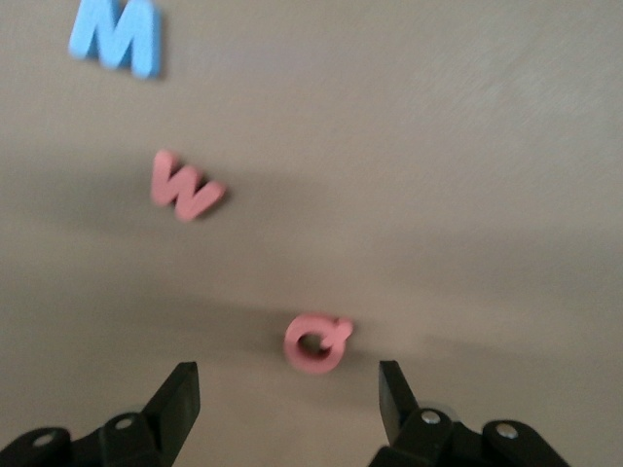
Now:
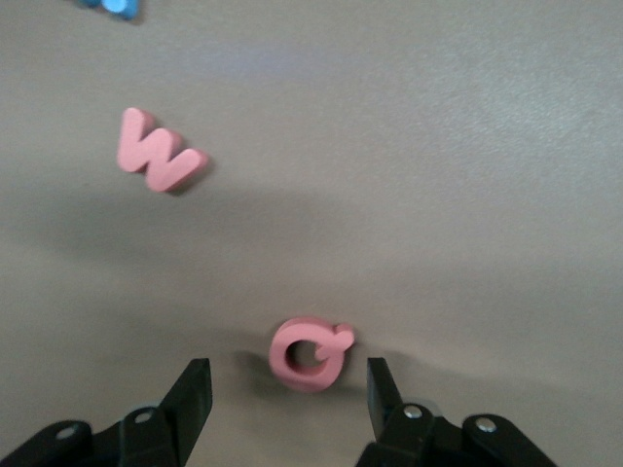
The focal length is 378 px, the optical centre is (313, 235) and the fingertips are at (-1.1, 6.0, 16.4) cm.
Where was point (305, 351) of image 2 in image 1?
[313, 340]
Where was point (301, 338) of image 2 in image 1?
[308, 330]
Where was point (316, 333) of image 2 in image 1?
[321, 326]
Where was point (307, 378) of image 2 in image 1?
[314, 363]
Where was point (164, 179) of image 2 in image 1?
[190, 210]
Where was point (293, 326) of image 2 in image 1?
[301, 321]
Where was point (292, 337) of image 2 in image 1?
[301, 330]
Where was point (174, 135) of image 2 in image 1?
[198, 171]
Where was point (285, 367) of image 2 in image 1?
[296, 355]
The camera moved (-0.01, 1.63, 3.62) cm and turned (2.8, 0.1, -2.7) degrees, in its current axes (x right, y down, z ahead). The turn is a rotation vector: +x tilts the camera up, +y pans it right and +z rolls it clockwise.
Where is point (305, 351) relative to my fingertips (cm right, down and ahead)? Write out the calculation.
In image 1: (313, 340)
Lens distortion: small
Corrected for the turn = (313, 340) rotated by (-2.8, -0.1, 2.7) degrees = (307, 360)
Shift in y = 360 − 351 = 9 px, too small to triangulate
Estimated depth ≈ 16.8 cm
Right of the camera = (x − centre x) × depth ÷ focal length = (305 − 313) × 16.8 ÷ 378 = -0.4 cm
Down from the camera = (y − centre y) × depth ÷ focal length = (351 − 235) × 16.8 ÷ 378 = 5.2 cm
Offset = (right, down, depth) − fingertips = (-0.4, 5.2, 16.8) − (-1.1, 6.0, 16.4) = (0.7, -0.8, 0.4) cm
Between the fingers? maybe
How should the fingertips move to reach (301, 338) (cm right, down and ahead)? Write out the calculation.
In image 1: (308, 330)
Lens distortion: small
Corrected for the turn = (308, 330) rotated by (-2.8, -0.1, 2.7) degrees = (302, 350)
Shift in y = 350 − 338 = 12 px
Pixels from centre = 350 − 235 = 115 px
Depth = (focal length × move down − pixels from centre × move ahead) ÷ shift = (378 × 1.63 − 115 × 3.62) ÷ 12 = (616.14 − 416.3) ÷ 12 = 199.84 ÷ 12 = 16.7 cm
Right of the camera = (x − centre x) × depth ÷ focal length = (301 − 313) × 16.7 ÷ 378 = -0.5 cm
Down from the camera = (y − centre y) × depth ÷ focal length = (338 − 235) × 16.7 ÷ 378 = 4.6 cm
Offset = (right, down, depth) − fingertips = (-0.5, 4.6, 16.7) − (-1.1, 6.0, 16.4) = (0.6, -1.4, 0.3) cm
Between the fingers? maybe
